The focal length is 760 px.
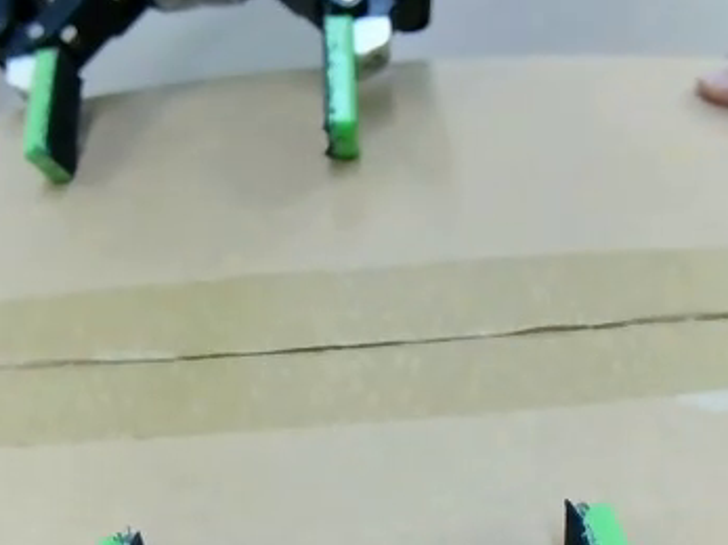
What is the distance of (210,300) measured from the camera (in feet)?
0.60

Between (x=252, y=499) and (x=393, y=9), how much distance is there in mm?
148

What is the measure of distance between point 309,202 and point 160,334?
61mm

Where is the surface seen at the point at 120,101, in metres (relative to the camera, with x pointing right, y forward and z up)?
(-0.084, 0.254, 0.061)

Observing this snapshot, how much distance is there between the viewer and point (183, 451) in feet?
0.50

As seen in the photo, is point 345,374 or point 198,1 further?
point 198,1

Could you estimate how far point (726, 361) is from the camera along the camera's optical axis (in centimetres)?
16.2

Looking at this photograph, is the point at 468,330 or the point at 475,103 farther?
the point at 475,103

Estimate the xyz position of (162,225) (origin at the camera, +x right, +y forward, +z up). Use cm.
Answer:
(-5.5, 20.5, 1.4)

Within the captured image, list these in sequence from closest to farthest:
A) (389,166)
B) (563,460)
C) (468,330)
(563,460), (468,330), (389,166)

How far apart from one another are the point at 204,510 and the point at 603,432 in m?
0.08

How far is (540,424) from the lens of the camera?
155mm

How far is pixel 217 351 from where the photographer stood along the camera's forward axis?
0.561 feet

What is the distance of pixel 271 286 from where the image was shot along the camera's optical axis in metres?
0.19

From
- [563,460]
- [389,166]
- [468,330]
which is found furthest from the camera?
[389,166]

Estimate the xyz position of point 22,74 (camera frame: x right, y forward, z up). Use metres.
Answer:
(-0.107, 0.221, 0.065)

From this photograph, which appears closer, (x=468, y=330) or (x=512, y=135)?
(x=468, y=330)

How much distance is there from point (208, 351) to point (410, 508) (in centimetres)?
6.0

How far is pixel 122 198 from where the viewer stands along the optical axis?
21.5 centimetres

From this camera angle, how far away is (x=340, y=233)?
0.671ft

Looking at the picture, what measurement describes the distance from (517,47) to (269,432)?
0.36 metres

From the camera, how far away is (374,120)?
9.31 inches
